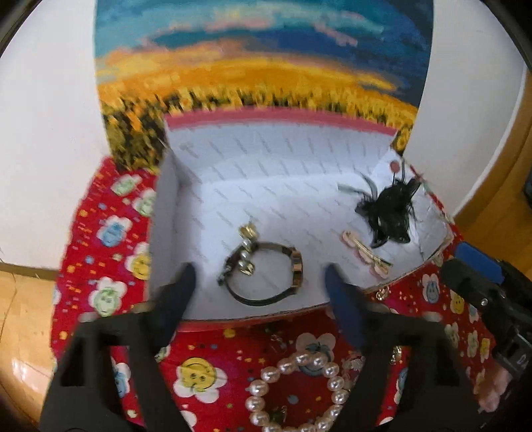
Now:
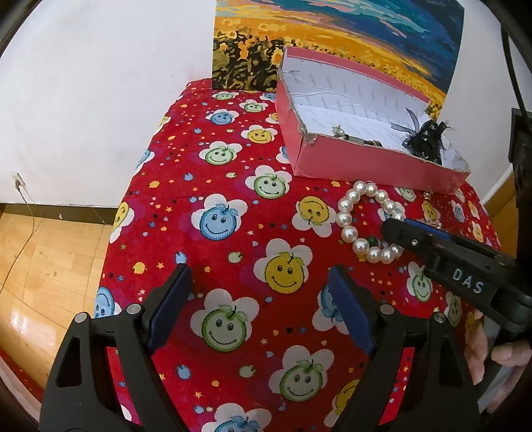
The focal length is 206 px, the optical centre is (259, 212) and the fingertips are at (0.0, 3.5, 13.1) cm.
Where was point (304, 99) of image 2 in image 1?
[212, 173]
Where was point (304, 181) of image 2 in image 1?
[188, 337]
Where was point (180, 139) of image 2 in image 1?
[76, 275]
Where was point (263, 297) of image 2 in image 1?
out of view
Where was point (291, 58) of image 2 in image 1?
[177, 131]
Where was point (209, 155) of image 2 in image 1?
[97, 300]
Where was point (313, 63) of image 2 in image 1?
[209, 128]
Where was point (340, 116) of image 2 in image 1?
[263, 190]
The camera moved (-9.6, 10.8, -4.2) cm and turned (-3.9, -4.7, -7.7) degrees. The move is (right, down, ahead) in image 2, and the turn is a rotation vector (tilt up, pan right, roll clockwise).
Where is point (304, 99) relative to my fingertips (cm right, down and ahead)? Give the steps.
Same point in image 1: (212, 173)
Lens distortion: too large to triangulate
Estimated depth ≈ 27.7 cm
Right of the camera ≈ 6.9 cm
Down from the camera ≈ -17.4 cm
Offset = (right, down, depth) − fingertips = (6.9, -17.4, 27.7) − (0.0, 3.5, 13.1) = (6.9, -20.9, 14.6) cm
Would closing now pinch that exact spot? no
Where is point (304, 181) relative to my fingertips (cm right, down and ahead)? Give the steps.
Same point in image 1: (188, 337)
Lens distortion: too large to triangulate
Estimated depth ≈ 18.3 cm
Right of the camera ≈ 4.1 cm
Down from the camera ≈ -2.9 cm
Offset = (right, down, depth) − fingertips = (4.1, -2.9, 18.3) − (0.0, 3.5, 13.1) = (4.1, -6.4, 5.2) cm
Would closing now pinch that exact spot? no
